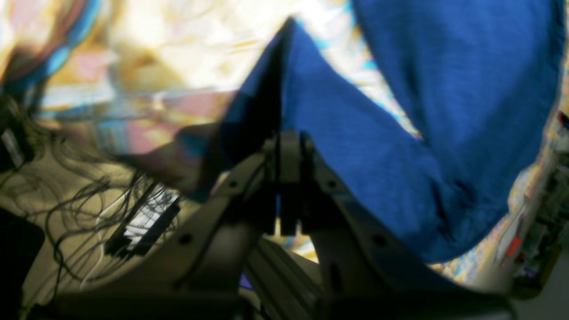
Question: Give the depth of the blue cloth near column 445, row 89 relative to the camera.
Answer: 9.5 in

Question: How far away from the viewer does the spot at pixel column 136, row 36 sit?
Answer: 3.9 in

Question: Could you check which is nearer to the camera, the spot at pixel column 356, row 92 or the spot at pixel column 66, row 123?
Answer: The spot at pixel column 66, row 123

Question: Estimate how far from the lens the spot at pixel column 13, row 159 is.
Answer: 23.2 in

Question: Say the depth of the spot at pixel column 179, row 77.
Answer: 4.4 in

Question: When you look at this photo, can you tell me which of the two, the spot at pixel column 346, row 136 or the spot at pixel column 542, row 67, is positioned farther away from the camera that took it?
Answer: The spot at pixel column 542, row 67

